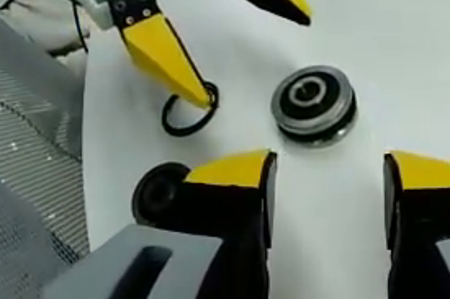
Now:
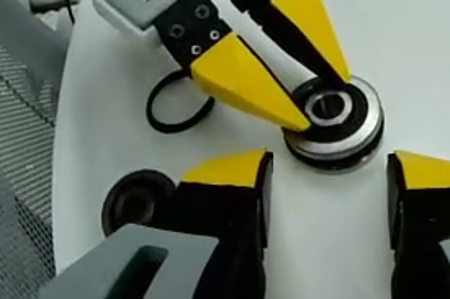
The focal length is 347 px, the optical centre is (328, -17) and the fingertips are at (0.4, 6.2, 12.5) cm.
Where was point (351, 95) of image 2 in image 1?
[324, 80]
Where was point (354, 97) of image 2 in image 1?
[327, 81]
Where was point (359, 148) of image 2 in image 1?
[334, 121]
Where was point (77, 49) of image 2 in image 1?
[94, 71]
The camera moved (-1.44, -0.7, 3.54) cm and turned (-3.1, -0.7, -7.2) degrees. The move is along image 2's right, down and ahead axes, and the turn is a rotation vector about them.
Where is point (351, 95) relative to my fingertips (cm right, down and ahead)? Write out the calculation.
Match in image 1: (324, 80)
Lens distortion: small
Without the rotation = (324, 80) rotated by (3.1, 0.7, 7.2) degrees = (317, 59)
Disparity in y = 59 - 95 = -36 px
Pixels from centre = 59 - (-17) = 76 px
Depth = (focal length * move down - pixels from centre * move ahead) / disparity = (347 * (-0.7) - 76 * 3.54) / (-36) = (-242.9 - 269.04) / (-36) = -511.94 / (-36) = 14.2 cm
Right of the camera ~ 0.9 cm
Down from the camera ~ 4.8 cm
Offset = (right, down, depth) - fingertips = (0.9, 4.8, 14.2) - (0.4, 6.2, 12.5) = (0.5, -1.4, 1.7) cm
Between the fingers? no
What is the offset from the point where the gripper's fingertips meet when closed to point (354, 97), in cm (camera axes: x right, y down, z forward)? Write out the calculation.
Match in image 1: (327, 81)
Lens distortion: small
Without the rotation = (327, 81) rotated by (3.1, 0.7, 7.2) degrees = (320, 60)
Disparity in y = 60 - 97 = -37 px
Pixels from centre = 60 - (-17) = 77 px
Depth = (focal length * move down - pixels from centre * move ahead) / disparity = (347 * (-0.7) - 77 * 3.54) / (-37) = (-242.9 - 272.58) / (-37) = -515.48 / (-37) = 13.9 cm
Right of the camera ~ 1.1 cm
Down from the camera ~ 4.8 cm
Offset = (right, down, depth) - fingertips = (1.1, 4.8, 13.9) - (0.4, 6.2, 12.5) = (0.7, -1.4, 1.4) cm
Between the fingers? maybe
